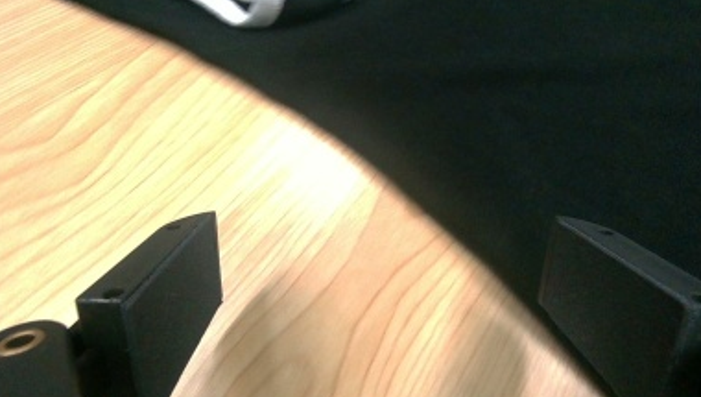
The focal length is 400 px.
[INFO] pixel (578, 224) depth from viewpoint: 9 cm
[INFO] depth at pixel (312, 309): 11 cm
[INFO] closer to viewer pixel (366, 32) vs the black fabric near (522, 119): the black fabric near (522, 119)
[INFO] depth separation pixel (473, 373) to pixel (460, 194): 3 cm
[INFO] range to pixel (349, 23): 17 cm
